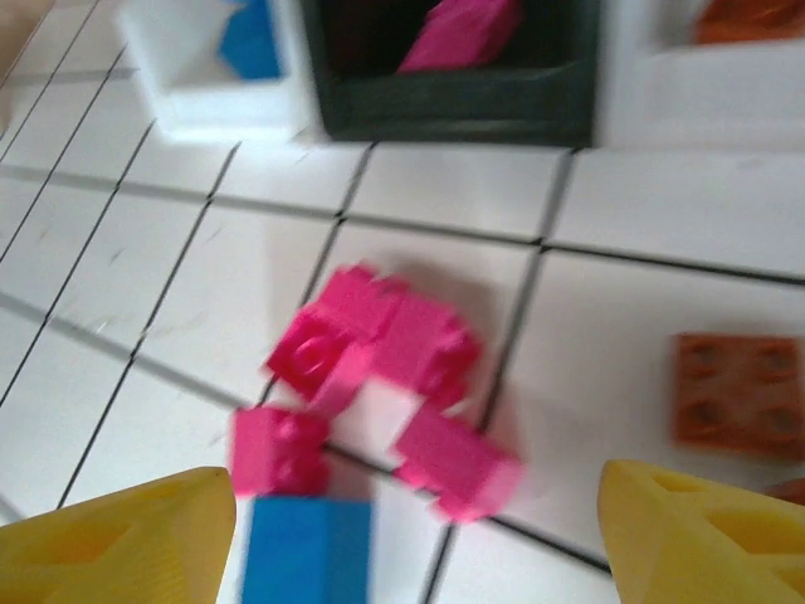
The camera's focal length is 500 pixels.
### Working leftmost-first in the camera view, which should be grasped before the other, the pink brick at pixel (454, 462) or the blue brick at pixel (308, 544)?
the blue brick

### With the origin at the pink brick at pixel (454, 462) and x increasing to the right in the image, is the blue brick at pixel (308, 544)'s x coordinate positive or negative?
negative

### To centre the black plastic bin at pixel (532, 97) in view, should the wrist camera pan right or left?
right

